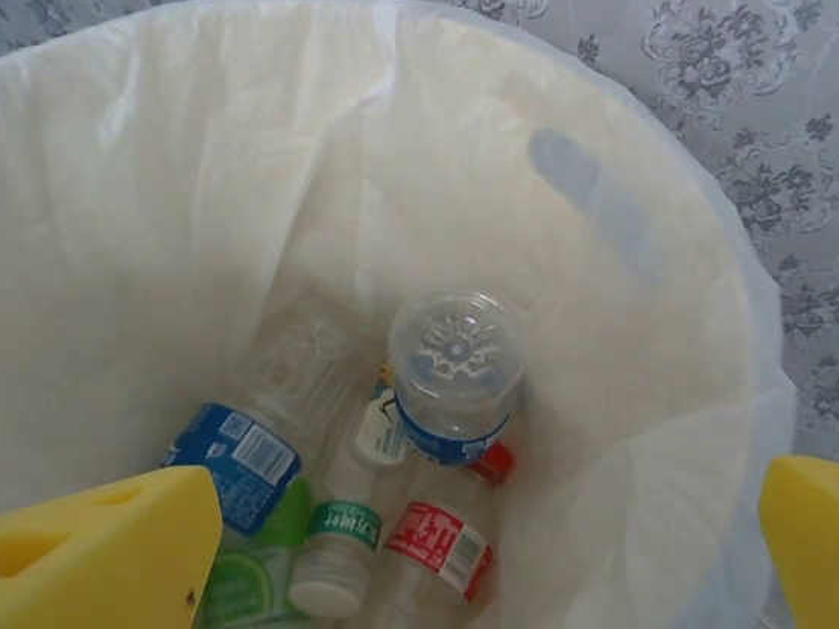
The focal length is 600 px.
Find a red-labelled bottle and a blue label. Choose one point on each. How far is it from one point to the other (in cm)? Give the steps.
Red-labelled bottle: pixel (435, 538), depth ~ 33.9 cm
Blue label: pixel (452, 445), depth ~ 33.5 cm
Difference in the image plane ~ 5.5 cm
Depth difference = 33.9 - 33.5 = 0.4 cm
Total distance = sqrt(difference in the image plane**2 + depth difference**2) = sqrt(5.5**2 + 0.4**2) = 5.5 cm
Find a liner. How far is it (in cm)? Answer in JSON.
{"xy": [177, 204], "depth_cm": 27.2}
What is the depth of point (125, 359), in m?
0.29
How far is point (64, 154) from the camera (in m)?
0.22
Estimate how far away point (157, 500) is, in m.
0.08
